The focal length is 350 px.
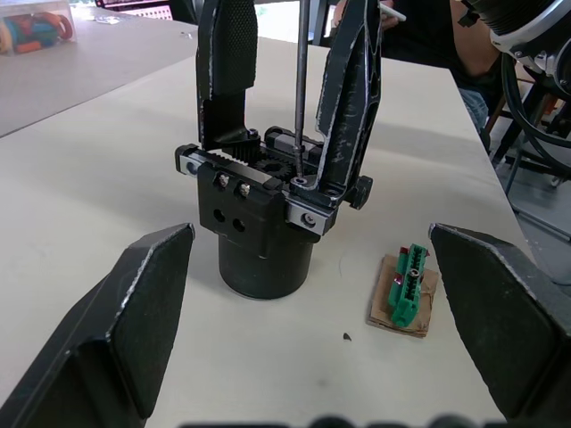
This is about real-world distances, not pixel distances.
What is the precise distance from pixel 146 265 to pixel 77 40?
0.607 meters

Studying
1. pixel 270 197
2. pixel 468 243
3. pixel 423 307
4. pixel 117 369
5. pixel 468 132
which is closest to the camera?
pixel 117 369

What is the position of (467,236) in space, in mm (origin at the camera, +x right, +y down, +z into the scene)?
(44, 6, 85)

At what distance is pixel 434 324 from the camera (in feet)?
0.567

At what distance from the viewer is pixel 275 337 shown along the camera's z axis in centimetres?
15.7

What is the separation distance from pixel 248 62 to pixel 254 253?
0.264 feet

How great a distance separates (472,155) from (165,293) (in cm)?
33.1

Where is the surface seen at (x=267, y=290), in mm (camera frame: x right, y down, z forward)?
(-9, 38, 168)

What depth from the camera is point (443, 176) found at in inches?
11.57

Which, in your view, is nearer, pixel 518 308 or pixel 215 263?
pixel 518 308

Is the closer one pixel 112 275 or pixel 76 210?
pixel 112 275

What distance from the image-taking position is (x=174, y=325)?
0.280ft

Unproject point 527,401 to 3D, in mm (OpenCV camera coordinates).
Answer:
(46, 36, 66)

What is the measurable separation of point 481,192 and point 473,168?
3.9cm

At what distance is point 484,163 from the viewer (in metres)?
0.322

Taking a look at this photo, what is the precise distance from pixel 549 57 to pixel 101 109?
0.371m

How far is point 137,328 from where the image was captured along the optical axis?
0.066 meters

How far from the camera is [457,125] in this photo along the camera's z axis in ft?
1.284

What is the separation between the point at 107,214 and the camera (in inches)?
8.21

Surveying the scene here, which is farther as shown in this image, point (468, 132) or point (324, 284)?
point (468, 132)

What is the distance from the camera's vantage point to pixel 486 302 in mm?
76

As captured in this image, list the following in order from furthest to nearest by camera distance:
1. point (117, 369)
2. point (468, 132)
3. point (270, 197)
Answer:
point (468, 132), point (270, 197), point (117, 369)

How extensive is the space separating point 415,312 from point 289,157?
0.300 ft
